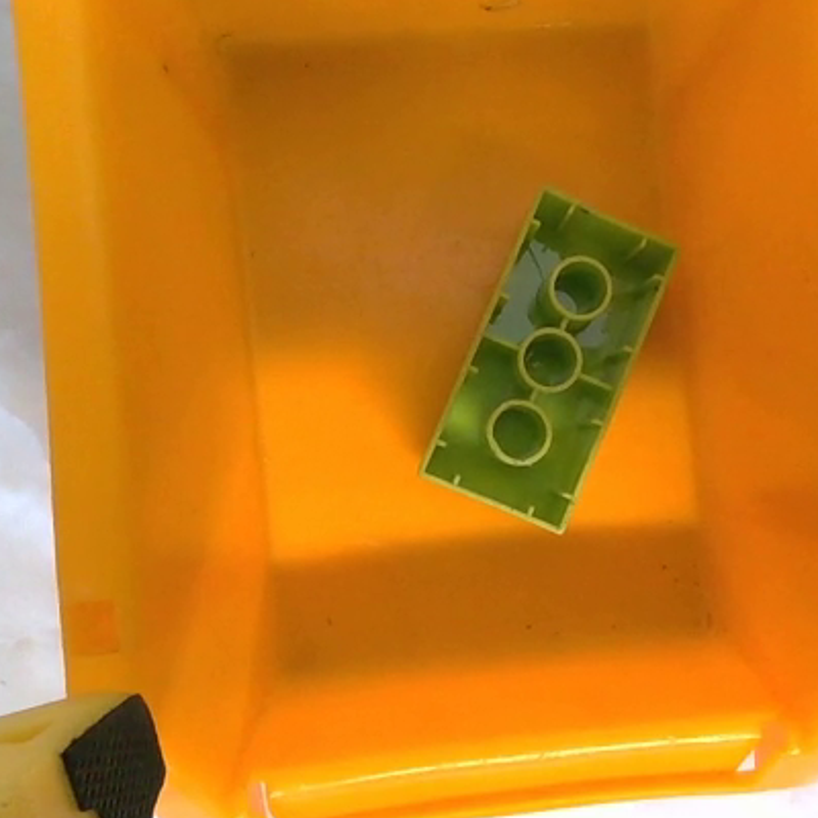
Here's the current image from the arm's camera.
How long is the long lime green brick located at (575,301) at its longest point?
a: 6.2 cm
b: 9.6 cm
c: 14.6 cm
a
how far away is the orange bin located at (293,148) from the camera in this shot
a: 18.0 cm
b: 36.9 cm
a
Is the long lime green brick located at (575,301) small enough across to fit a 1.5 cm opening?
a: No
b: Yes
a
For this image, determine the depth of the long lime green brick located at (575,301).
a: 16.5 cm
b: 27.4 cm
a
